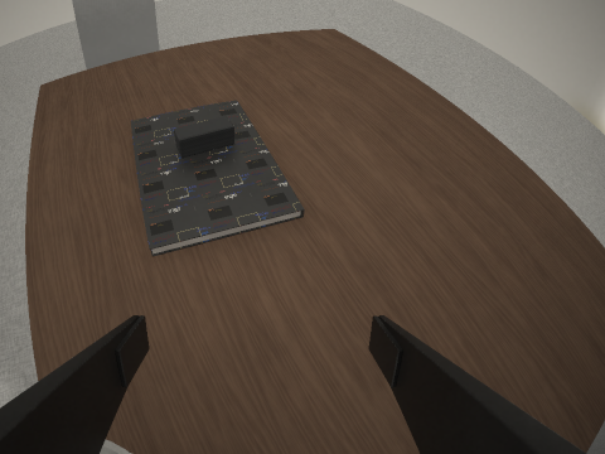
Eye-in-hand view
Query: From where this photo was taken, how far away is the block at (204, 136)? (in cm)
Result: Approximately 32.5 centimetres.
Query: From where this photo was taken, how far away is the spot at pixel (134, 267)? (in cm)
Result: Approximately 25.5 centimetres.
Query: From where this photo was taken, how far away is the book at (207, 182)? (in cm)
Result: Approximately 31.3 centimetres.
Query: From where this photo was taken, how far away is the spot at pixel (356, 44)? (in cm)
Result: Approximately 64.6 centimetres.
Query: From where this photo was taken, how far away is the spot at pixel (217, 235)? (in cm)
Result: Approximately 28.4 centimetres.
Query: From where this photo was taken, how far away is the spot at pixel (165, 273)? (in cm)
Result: Approximately 25.7 centimetres.
